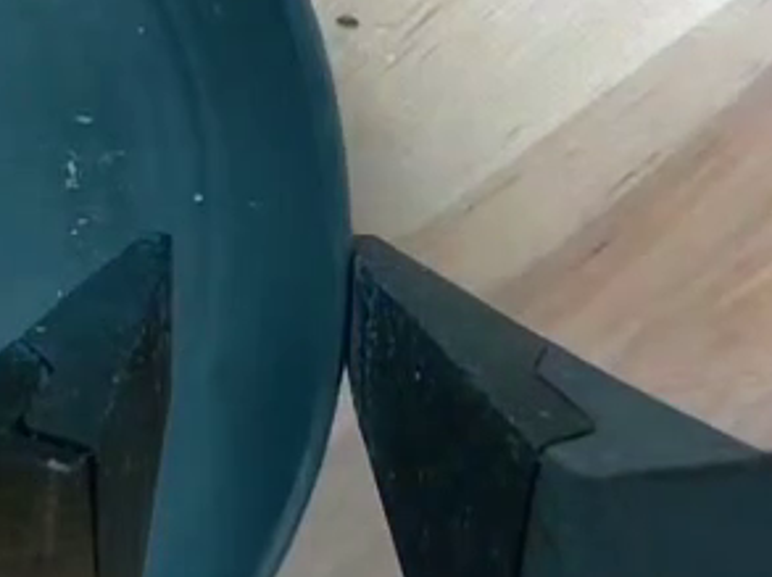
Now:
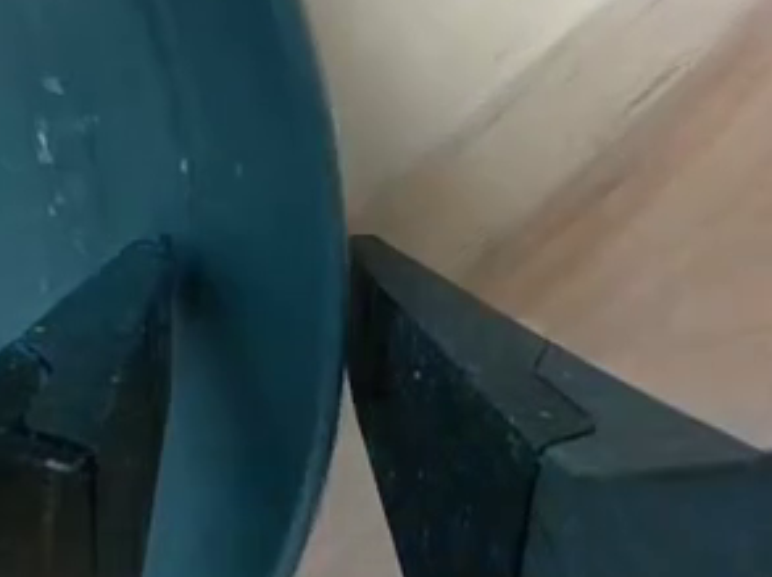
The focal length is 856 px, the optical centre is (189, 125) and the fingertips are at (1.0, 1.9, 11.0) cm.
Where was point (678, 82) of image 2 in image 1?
[657, 170]
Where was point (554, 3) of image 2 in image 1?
[560, 93]
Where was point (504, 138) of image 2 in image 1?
[506, 206]
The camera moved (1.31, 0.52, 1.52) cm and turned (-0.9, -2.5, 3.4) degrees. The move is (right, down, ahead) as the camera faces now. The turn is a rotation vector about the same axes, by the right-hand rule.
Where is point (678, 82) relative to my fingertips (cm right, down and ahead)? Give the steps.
In image 1: (657, 170)
Lens distortion: small
Without the rotation = (657, 170) rotated by (0.9, 2.5, -3.4) degrees = (708, 128)
Disparity in y = 128 - 82 = 46 px
Pixels from centre = 128 - 125 = 3 px
Depth = (focal length * move down - pixels from centre * move ahead) / disparity = (856 * 0.52 - 3 * 1.52) / 46 = (445.12 - 4.56) / 46 = 440.56 / 46 = 9.6 cm
Right of the camera = (x - centre x) * depth / focal length = (678 - 189) * 9.6 / 856 = 5.5 cm
Down from the camera = (y - centre y) * depth / focal length = (82 - 125) * 9.6 / 856 = -0.5 cm
Offset = (right, down, depth) - fingertips = (5.5, -0.5, 9.6) - (1.0, 1.9, 11.0) = (4.5, -2.4, -1.4) cm
Would closing now pinch that exact spot? no
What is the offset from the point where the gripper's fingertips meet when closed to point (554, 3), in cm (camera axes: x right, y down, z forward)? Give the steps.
In image 1: (560, 93)
Lens distortion: small
Without the rotation = (560, 93) rotated by (0.9, 2.5, -3.4) degrees = (603, 55)
Disparity in y = 55 - 3 = 52 px
Pixels from centre = 55 - 125 = -70 px
Depth = (focal length * move down - pixels from centre * move ahead) / disparity = (856 * 0.52 - (-70) * 1.52) / 52 = (445.12 - (-106.4)) / 52 = 551.52 / 52 = 10.6 cm
Right of the camera = (x - centre x) * depth / focal length = (554 - 189) * 10.6 / 856 = 4.5 cm
Down from the camera = (y - centre y) * depth / focal length = (3 - 125) * 10.6 / 856 = -1.5 cm
Offset = (right, down, depth) - fingertips = (4.5, -1.5, 10.6) - (1.0, 1.9, 11.0) = (3.5, -3.4, -0.4) cm
Would closing now pinch that exact spot? no
